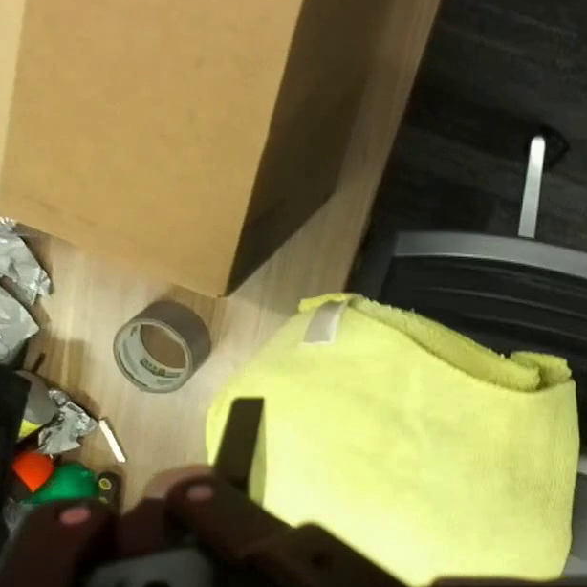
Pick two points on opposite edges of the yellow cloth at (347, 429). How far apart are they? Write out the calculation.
Actual size: about 16.7 cm
Edges: (223, 391), (572, 498)
Size in pixels = sqrt((572 - 223)^2 + (498 - 391)^2) = 365 px
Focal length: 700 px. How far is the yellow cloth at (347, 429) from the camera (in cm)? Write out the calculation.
Distance from the camera = focal length * actual size / size in pixels = 700 * 16.7 / 365 = 32.0 cm
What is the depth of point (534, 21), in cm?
119.6
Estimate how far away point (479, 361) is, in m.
0.293
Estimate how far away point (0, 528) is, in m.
0.803
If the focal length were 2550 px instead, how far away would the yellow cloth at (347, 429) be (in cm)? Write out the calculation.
Distance from the camera = focal length * actual size / size in pixels = 2550 * 16.7 / 365 = 116.7 cm
